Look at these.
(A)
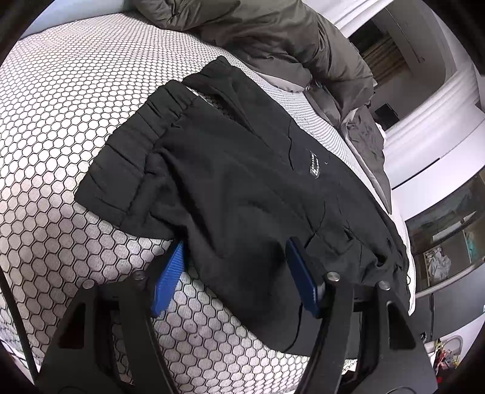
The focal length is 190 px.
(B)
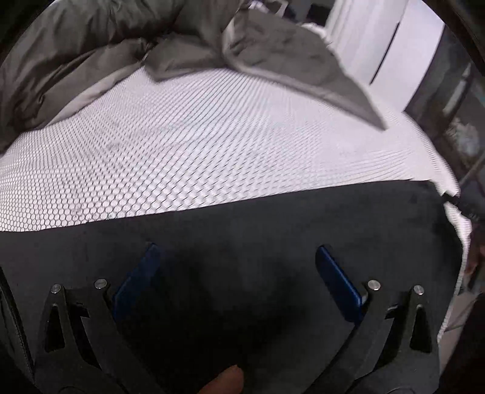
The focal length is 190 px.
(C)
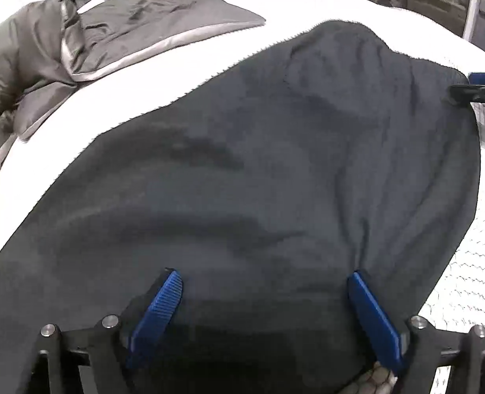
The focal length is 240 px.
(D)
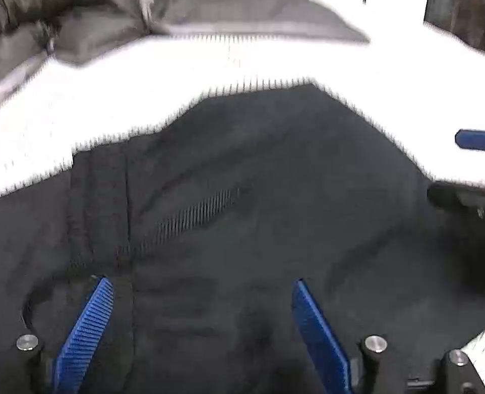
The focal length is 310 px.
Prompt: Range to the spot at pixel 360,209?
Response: 22.0 centimetres.

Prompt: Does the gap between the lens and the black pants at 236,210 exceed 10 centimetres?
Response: Yes.

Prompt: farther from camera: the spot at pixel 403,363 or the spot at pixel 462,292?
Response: The spot at pixel 462,292.

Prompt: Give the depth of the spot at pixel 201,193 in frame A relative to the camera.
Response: 14.2 centimetres.

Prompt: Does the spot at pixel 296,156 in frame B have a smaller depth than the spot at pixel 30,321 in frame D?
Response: No.

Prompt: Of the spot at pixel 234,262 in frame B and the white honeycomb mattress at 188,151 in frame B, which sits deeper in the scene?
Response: The white honeycomb mattress at 188,151 in frame B.

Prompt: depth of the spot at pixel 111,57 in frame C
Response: 46.8 centimetres.

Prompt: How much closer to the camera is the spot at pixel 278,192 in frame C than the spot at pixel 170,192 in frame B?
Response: 4.5 centimetres.

